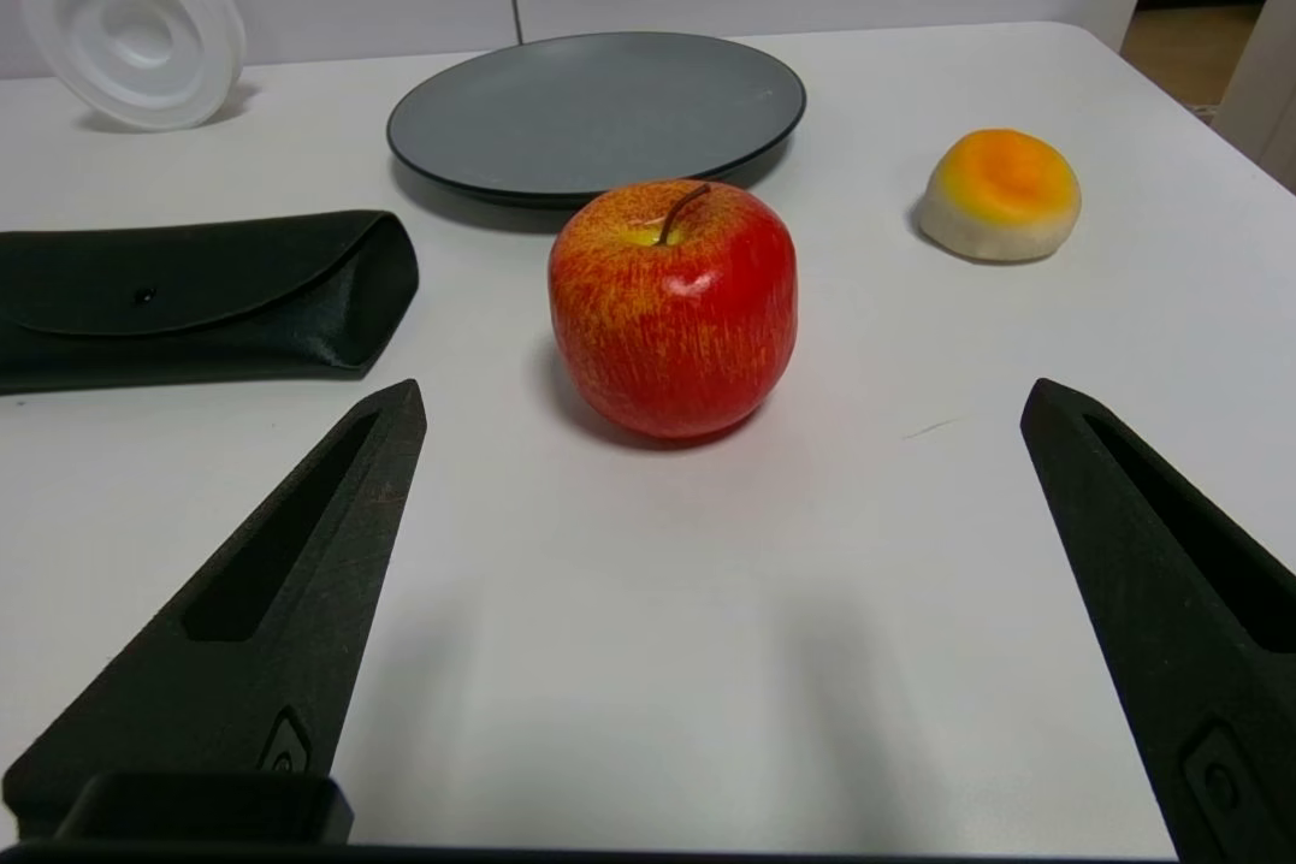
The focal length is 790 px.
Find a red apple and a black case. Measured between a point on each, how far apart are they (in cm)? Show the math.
Red apple: at (670, 307), depth ≈ 21.9 cm
Black case: at (177, 296), depth ≈ 29.7 cm
Offset across the image ≈ 18.7 cm
Depth offset = 29.7 - 21.9 = 7.8 cm
Straight-line distance = sqrt(offset across the image^2 + depth offset^2) = sqrt(18.7^2 + 7.8^2) = 20.3 cm
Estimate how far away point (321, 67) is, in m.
0.587
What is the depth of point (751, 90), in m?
0.464
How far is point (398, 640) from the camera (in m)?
0.212
